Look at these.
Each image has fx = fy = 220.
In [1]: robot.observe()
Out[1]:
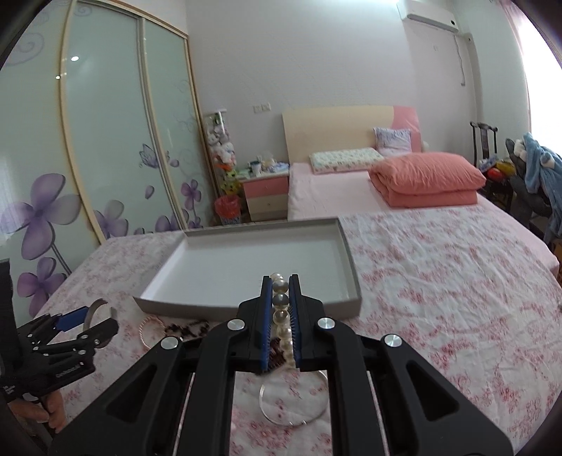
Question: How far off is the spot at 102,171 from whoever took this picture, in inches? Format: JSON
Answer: {"value_in": 34.7}

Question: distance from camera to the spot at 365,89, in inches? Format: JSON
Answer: {"value_in": 70.7}

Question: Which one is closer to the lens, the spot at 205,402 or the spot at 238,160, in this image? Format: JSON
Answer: {"value": "spot at 205,402"}

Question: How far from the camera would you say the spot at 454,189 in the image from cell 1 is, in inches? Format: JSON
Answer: {"value_in": 36.9}

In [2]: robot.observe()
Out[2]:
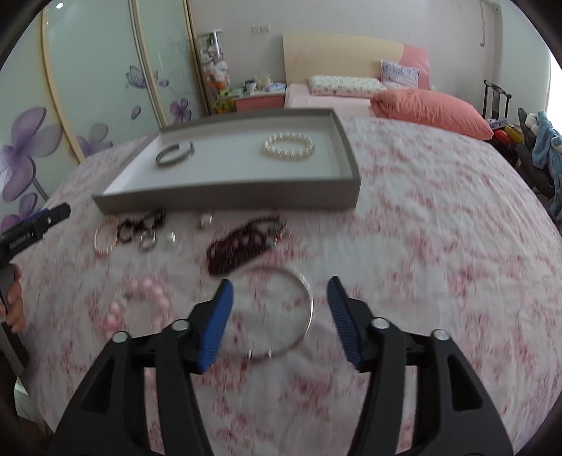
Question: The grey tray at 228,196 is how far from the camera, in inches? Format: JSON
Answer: {"value_in": 7.5}

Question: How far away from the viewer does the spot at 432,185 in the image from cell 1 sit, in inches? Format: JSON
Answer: {"value_in": 37.5}

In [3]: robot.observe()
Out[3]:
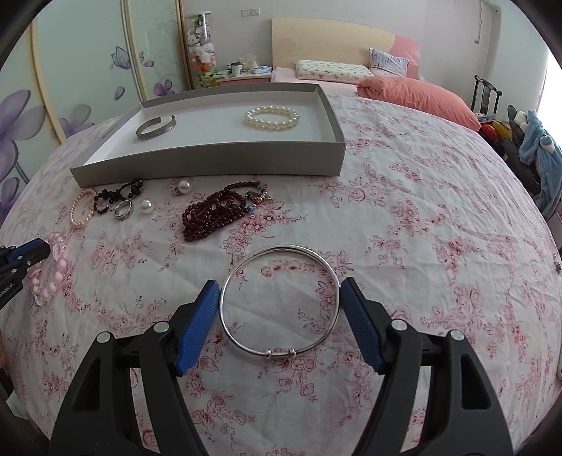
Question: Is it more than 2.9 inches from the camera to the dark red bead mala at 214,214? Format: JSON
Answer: {"value": true}

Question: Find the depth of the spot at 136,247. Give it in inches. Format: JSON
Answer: {"value_in": 5.6}

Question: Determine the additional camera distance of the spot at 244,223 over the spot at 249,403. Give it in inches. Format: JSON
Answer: {"value_in": 2.8}

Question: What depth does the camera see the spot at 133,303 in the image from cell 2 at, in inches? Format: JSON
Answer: {"value_in": 5.6}

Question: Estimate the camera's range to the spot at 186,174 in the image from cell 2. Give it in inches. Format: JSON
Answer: {"value_in": 10.3}

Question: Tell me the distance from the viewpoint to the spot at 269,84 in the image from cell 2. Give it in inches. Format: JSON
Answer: {"value_in": 67.7}

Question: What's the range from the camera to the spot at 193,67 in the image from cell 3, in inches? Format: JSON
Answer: {"value_in": 61.1}

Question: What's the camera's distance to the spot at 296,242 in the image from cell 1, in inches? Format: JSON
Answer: {"value_in": 15.6}

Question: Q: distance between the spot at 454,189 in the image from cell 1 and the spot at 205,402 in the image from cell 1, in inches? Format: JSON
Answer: {"value_in": 54.4}

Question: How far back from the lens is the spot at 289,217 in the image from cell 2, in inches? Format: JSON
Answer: {"value_in": 7.6}

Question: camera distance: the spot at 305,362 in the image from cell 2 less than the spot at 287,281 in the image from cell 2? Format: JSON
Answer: {"value": true}

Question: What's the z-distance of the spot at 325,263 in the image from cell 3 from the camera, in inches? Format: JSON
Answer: {"value_in": 5.2}

